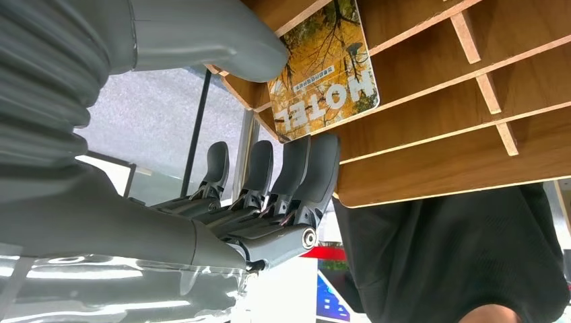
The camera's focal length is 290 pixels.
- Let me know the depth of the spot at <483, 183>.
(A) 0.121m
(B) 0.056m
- A
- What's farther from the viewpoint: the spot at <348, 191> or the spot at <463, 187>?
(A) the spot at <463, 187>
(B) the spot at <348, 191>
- B
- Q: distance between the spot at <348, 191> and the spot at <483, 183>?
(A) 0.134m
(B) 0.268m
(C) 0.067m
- C
